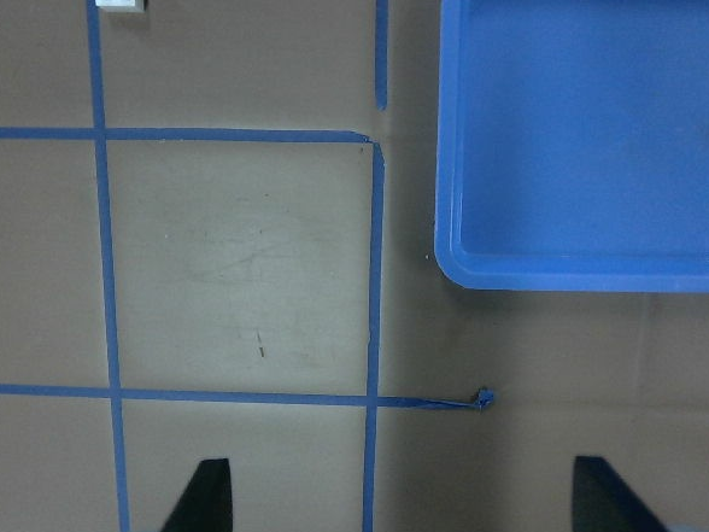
The distance from the camera to the spot at pixel column 578, row 288 comes out to 41.9 centimetres.
The camera sees the spot at pixel column 519, row 364 at a depth of 48.3 centimetres.
The distance between the lens and the spot at pixel column 88, row 525 is 54.8 centimetres.
Measured point to point, the spot at pixel column 596, row 527 and the spot at pixel column 6, row 346 are 53.5 centimetres apart.
The spot at pixel column 596, row 527 appears at a camera distance of 12.0 centimetres.
Relative to the camera, the spot at pixel column 263, row 123 sits at a depth of 46.0 centimetres.
